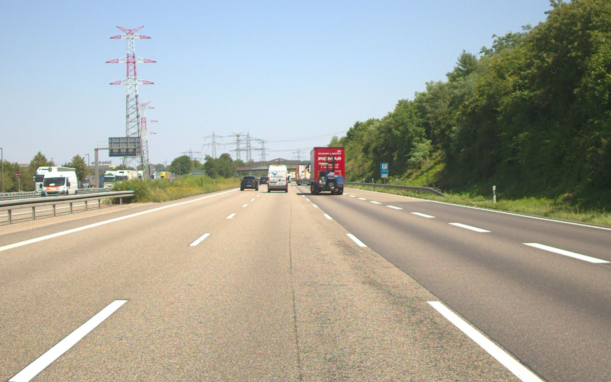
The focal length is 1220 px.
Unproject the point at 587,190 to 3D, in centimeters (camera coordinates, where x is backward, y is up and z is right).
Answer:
(-5681, 1, 1306)

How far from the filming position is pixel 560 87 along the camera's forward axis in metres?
68.4

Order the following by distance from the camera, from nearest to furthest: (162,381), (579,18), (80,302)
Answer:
1. (162,381)
2. (80,302)
3. (579,18)

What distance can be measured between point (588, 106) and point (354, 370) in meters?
55.0

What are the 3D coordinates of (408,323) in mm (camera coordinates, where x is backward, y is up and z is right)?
(-13202, -1414, 1115)

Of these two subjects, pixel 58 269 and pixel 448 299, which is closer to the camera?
pixel 448 299

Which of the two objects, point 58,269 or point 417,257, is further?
point 417,257

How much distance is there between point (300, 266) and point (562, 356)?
10.6 m

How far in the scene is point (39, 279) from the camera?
60.6ft

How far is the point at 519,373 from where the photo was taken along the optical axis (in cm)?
981

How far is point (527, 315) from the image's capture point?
1388 cm

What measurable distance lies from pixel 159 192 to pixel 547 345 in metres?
62.4

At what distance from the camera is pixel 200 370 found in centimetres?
995

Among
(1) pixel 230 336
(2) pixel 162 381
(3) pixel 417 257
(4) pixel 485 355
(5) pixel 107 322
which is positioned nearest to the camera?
(2) pixel 162 381

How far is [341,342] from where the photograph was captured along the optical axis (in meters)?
11.7

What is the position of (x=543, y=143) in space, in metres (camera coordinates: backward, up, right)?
(-69.24, 2.66, 13.43)

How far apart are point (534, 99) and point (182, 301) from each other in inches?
2420

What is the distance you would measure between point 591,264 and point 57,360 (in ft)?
43.5

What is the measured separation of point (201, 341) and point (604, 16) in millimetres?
52978

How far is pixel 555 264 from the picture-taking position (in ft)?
71.6

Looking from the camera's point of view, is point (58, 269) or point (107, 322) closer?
point (107, 322)

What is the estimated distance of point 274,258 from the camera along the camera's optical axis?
912 inches

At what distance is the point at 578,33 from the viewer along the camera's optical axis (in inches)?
2462
